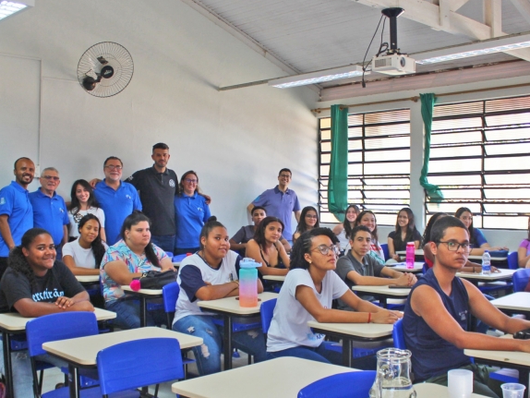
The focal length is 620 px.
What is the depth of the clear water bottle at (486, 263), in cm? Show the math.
Endpoints: (486, 250), (486, 274)
True span ≈ 22.3 cm
Span in pixels = 274 - 250 = 24 px
Depth = focal length · true span / span in pixels = 620 · 22.3 / 24 = 576.1 cm
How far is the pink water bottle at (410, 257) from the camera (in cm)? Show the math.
Endpoints: (410, 242), (410, 269)
True span ≈ 26.2 cm
Span in pixels = 269 - 242 = 27 px
Depth = focal length · true span / span in pixels = 620 · 26.2 / 27 = 601.6 cm
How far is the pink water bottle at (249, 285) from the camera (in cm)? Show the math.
Endpoints: (248, 257), (248, 307)
True span ≈ 29.6 cm
Span in pixels = 307 - 257 = 50 px
Depth = focal length · true span / span in pixels = 620 · 29.6 / 50 = 367.0 cm
